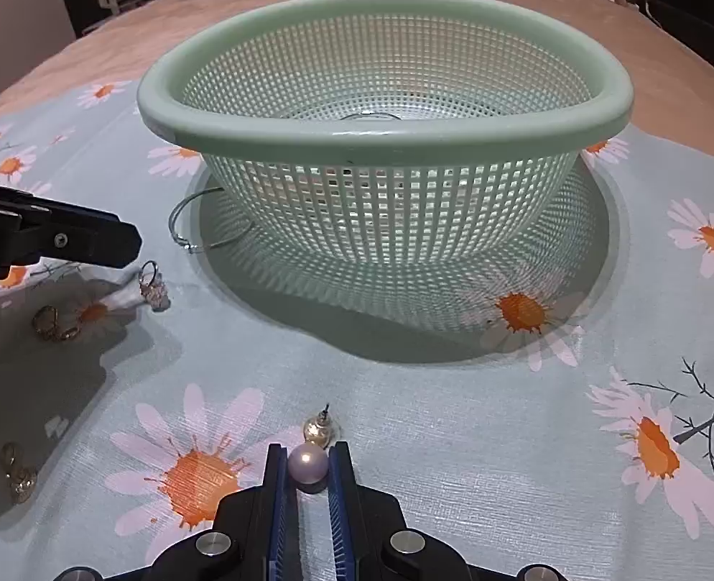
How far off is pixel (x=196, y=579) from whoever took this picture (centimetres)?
5.8 cm
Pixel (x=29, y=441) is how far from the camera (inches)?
4.8 in
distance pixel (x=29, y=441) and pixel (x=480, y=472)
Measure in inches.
6.2 in
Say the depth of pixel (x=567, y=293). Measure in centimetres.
16.8 cm
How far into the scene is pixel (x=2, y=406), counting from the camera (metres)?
0.133 m
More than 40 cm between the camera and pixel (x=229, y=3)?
Yes
